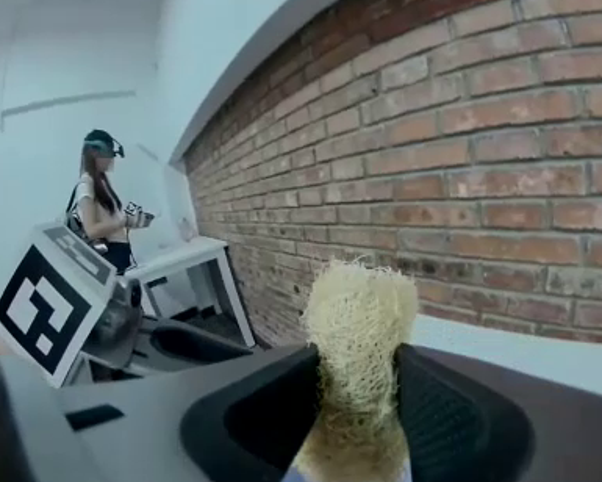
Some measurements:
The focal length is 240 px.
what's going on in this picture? a gripper is holding a fibrous yellow loofah near a brick wall, while a person wearing a headset stands by a white table in the background.
how far away is the sponge seen at column 357, row 332 from point column 188, row 116
Give it in m. Digits only. 1.36
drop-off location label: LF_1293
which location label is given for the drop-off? the drop-off location label is LF_1293.
Depth estimate for point column 412, row 223, please. Give it in m. Digits only. 0.46
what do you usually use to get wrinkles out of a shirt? an iron
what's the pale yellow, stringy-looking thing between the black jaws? a loofah sponge
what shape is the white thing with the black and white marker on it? a cube
Give the depth of the sponge seen at column 357, row 332 relative to the camera. Give it in m. Digits only. 0.09
